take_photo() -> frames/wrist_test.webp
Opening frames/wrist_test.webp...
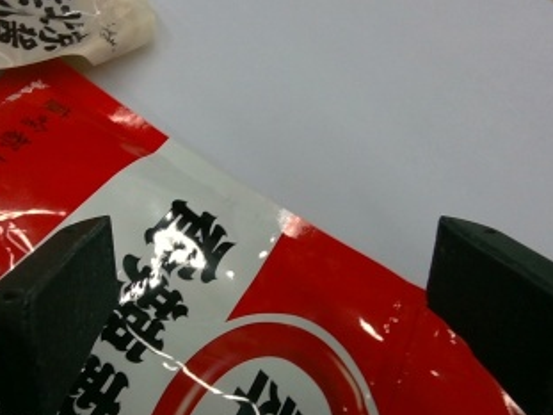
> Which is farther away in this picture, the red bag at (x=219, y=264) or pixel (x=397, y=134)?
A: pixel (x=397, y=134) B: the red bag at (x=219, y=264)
A
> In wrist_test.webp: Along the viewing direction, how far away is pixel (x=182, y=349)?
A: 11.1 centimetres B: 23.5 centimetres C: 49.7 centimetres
A
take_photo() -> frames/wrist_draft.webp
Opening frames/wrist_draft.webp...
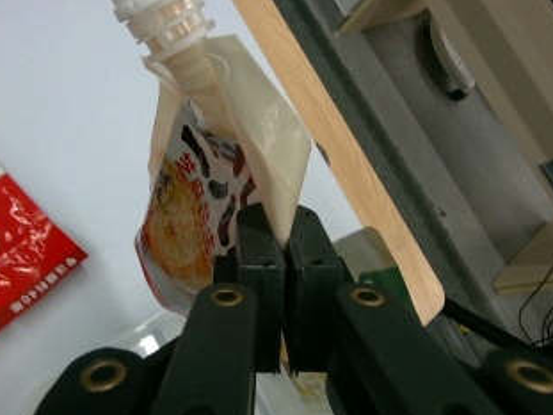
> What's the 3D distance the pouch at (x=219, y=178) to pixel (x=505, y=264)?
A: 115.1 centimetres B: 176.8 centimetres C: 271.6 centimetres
B
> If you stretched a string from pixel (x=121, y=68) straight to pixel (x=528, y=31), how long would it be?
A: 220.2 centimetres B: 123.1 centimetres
B
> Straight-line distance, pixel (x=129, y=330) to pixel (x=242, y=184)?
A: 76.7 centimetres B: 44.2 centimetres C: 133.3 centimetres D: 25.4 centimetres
D
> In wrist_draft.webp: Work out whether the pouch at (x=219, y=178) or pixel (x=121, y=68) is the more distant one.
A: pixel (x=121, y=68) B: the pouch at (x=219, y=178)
A
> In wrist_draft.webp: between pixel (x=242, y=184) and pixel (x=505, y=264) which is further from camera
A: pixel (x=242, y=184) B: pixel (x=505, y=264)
B
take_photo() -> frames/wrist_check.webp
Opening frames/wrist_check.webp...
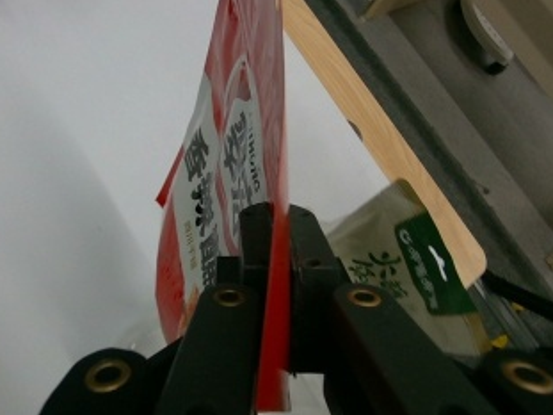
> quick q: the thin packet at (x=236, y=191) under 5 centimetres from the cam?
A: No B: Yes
A
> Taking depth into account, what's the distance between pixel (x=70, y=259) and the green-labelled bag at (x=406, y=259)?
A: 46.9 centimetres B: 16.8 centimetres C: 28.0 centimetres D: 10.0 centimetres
C
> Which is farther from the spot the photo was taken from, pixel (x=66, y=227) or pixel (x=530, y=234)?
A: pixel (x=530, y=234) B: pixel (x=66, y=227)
A
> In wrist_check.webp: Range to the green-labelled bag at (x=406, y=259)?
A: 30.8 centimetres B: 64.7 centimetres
A
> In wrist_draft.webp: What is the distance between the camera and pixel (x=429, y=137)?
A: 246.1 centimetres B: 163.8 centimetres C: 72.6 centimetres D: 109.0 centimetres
B
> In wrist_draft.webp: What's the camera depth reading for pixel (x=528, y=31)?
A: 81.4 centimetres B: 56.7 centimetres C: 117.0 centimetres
C
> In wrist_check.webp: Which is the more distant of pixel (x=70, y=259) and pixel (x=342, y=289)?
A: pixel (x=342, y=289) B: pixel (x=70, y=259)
B
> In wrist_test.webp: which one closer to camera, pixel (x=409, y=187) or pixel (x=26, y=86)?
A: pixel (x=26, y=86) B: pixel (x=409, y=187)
A
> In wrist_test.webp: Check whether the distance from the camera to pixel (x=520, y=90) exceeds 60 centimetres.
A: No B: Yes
A
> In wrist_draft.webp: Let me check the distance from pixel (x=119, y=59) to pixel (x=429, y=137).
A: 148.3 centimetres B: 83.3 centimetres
A
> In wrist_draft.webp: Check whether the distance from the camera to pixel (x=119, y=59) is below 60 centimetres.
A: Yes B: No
A
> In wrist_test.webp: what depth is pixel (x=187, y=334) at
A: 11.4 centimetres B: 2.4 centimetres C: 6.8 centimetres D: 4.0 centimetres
A
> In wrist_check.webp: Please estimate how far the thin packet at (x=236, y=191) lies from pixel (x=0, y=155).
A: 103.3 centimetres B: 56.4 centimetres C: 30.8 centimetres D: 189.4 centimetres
C
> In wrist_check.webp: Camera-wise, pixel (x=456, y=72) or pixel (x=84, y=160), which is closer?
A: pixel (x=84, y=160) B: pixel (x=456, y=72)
A
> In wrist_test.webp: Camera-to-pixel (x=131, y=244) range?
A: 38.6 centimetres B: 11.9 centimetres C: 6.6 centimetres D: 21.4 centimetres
B
